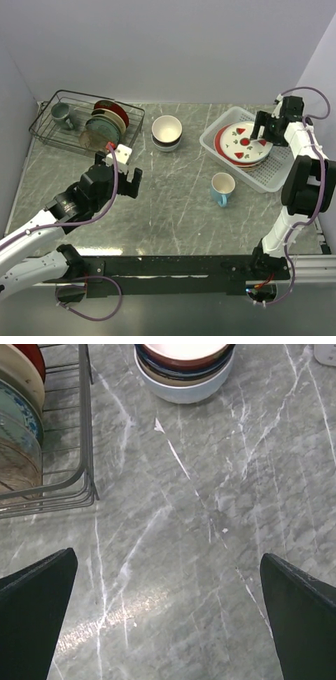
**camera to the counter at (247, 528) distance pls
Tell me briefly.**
36.4 centimetres from the camera.

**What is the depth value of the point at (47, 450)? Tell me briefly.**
About 42.2 centimetres from the camera.

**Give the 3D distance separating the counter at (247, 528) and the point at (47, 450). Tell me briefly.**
Best guess: 27.0 centimetres.

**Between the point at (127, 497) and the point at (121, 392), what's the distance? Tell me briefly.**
Around 15.6 centimetres, point to point.

